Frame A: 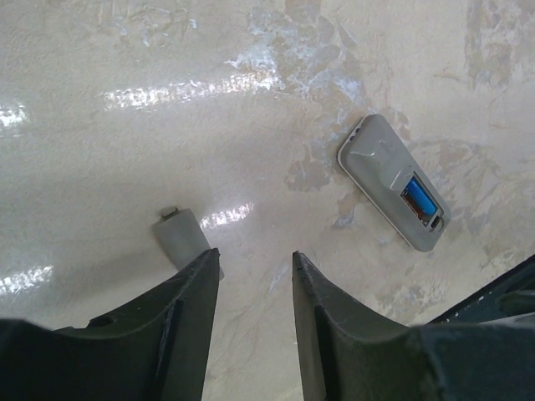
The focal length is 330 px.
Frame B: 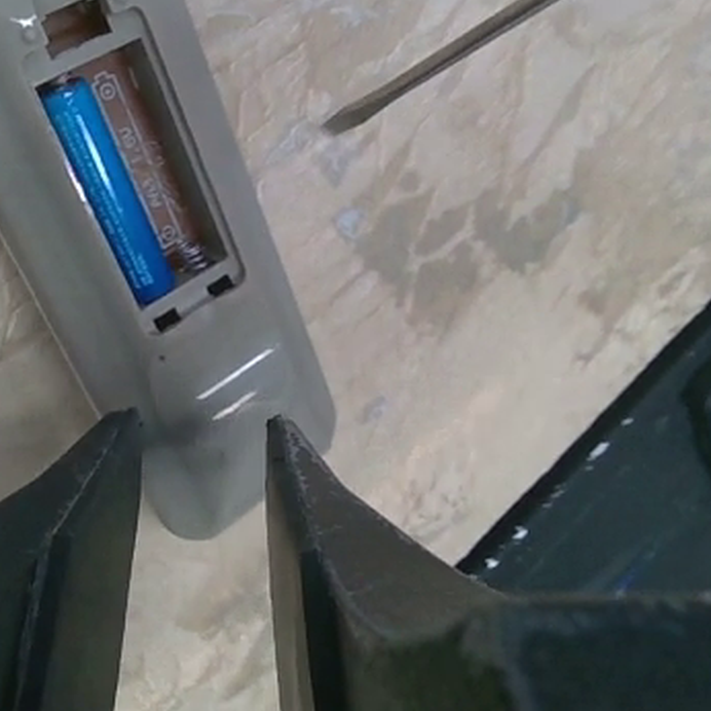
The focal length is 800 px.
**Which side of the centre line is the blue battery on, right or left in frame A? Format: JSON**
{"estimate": "right"}

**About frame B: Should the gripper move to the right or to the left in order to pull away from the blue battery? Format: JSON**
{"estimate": "right"}

